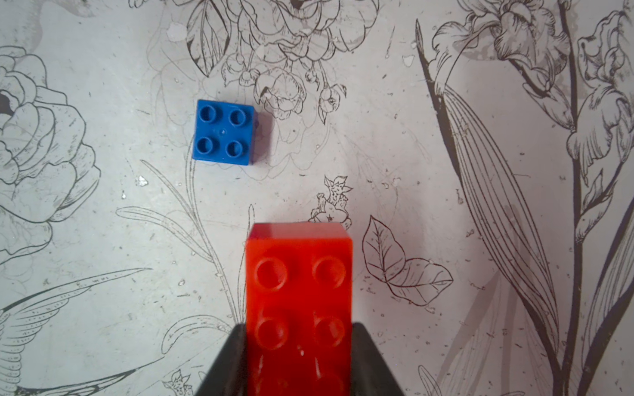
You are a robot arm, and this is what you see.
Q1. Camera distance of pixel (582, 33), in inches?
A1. 7.5 in

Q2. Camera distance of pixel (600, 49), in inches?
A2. 7.5 in

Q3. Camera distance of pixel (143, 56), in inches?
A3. 6.5 in

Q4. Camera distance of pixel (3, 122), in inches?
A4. 6.3 in

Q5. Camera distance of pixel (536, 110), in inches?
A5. 7.5 in

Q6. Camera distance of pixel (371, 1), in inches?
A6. 6.9 in

